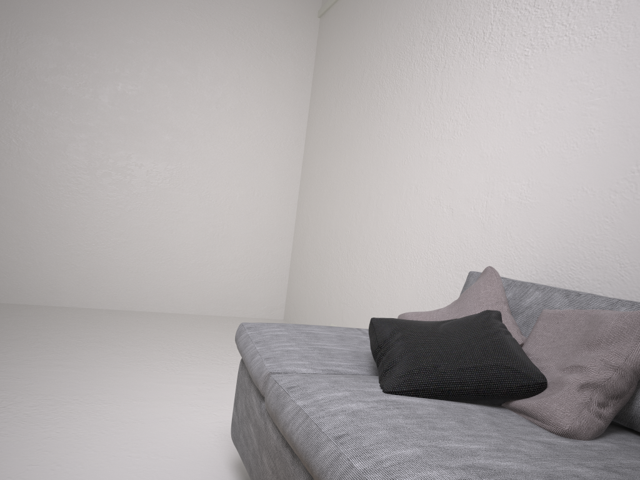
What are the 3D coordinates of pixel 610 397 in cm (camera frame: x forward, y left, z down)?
(127, -61, 36)

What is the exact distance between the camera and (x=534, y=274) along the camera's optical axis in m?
2.24

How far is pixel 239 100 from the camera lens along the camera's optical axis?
5064 millimetres

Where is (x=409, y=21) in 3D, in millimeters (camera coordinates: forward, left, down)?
(3533, -430, -1398)

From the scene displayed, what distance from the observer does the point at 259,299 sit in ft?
17.1

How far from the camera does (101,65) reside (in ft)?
15.2

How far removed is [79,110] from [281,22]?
197 centimetres

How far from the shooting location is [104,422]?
218cm

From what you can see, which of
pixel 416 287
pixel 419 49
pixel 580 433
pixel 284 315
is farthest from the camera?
pixel 284 315

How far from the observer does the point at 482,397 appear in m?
1.34

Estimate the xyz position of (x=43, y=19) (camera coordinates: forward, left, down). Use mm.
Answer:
(4448, 2401, -1780)

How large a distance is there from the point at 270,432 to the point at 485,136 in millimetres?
1804

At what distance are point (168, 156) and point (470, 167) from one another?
3052mm

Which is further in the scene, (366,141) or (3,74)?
(3,74)

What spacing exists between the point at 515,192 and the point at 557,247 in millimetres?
358

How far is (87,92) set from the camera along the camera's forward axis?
459cm

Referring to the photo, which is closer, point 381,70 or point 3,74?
point 381,70

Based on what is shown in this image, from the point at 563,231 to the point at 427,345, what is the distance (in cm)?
97

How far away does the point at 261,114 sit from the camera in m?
5.15

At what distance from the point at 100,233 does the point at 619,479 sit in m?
4.50

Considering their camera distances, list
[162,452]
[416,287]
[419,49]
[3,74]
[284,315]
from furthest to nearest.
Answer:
[284,315], [3,74], [419,49], [416,287], [162,452]

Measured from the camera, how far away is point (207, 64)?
16.2 feet

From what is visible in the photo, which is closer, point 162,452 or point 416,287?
point 162,452
